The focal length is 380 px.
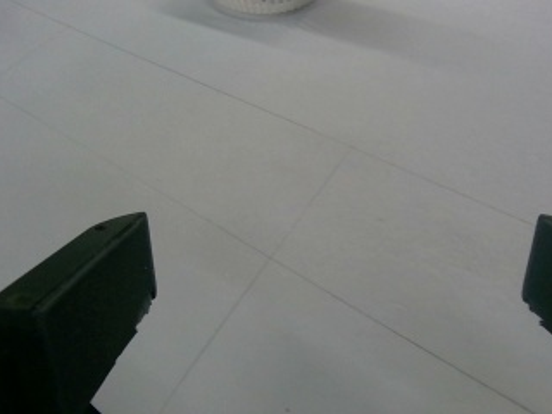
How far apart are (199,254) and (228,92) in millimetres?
133

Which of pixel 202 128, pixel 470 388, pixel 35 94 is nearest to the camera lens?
pixel 470 388

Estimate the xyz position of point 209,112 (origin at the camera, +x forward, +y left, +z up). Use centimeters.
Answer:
(27.9, 4.8, 6.9)

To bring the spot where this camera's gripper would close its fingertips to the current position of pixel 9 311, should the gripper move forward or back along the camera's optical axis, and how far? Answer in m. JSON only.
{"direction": "back", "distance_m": 0.054}

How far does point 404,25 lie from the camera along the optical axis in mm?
301

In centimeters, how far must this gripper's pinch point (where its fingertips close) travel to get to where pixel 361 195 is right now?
12.0

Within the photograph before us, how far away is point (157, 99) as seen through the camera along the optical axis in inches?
11.60

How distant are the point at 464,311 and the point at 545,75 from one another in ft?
0.623

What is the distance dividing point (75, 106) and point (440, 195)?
280mm

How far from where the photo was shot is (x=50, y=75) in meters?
0.329

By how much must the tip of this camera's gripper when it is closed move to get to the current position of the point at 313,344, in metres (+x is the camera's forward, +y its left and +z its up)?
(0.074, -0.002, -0.060)

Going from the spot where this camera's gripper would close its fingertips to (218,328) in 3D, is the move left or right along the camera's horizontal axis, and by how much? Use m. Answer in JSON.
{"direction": "left", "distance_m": 0.047}

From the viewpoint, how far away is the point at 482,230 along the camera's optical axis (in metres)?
0.201

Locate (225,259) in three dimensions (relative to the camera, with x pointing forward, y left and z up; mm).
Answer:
(217, 29, -30)

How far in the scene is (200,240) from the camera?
226 mm

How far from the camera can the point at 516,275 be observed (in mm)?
186

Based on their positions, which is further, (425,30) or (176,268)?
(425,30)

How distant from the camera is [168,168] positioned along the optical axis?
258mm

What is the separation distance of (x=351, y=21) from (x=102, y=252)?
1.006 ft

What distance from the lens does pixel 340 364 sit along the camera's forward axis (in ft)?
0.586

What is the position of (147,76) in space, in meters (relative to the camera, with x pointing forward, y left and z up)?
(0.311, 0.104, 0.106)

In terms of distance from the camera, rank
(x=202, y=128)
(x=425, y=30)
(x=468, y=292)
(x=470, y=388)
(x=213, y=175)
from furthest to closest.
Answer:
(x=425, y=30), (x=202, y=128), (x=213, y=175), (x=468, y=292), (x=470, y=388)

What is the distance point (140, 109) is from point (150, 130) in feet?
0.082

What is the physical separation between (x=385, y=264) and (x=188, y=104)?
0.613 feet

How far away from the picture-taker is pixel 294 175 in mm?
239
